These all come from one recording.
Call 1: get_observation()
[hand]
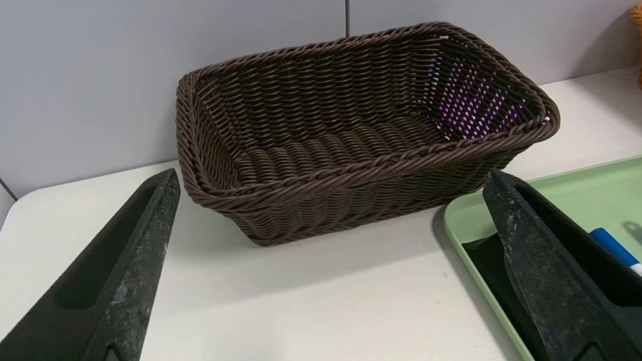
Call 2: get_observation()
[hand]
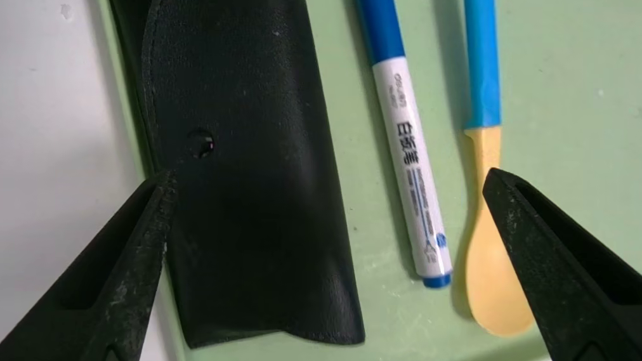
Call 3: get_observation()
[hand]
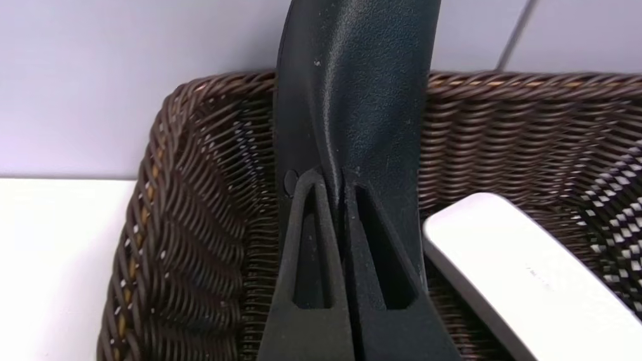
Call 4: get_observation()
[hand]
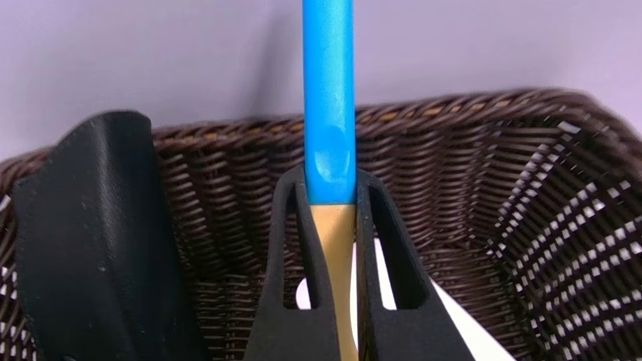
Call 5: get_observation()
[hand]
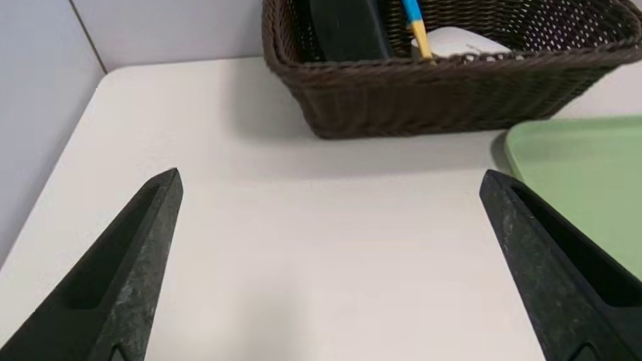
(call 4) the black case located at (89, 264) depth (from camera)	137 mm
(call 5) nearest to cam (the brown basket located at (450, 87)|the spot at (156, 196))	the spot at (156, 196)
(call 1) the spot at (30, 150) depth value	421 mm
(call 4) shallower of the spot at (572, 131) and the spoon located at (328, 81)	the spoon located at (328, 81)
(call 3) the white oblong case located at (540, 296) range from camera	214 mm
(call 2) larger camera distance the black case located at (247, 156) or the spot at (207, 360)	the spot at (207, 360)
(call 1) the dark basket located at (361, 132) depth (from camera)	468 mm
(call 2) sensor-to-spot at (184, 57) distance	143 mm
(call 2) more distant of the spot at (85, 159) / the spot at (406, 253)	the spot at (406, 253)
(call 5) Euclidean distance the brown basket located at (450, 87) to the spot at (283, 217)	170 mm
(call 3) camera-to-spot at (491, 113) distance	232 mm
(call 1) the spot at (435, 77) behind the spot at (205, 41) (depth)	63 mm
